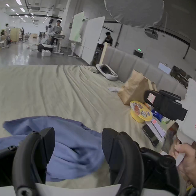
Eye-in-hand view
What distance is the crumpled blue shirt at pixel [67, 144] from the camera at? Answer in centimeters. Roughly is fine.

Roughly 23 centimeters.

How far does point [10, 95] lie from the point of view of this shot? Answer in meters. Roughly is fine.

It's 0.28 meters away.

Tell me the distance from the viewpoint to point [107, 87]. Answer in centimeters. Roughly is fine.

76 centimeters or so.

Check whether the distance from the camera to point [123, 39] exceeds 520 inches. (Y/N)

N

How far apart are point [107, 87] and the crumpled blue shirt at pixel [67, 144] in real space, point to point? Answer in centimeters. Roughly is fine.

My estimate is 61 centimeters.

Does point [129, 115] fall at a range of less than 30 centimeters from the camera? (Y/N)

N

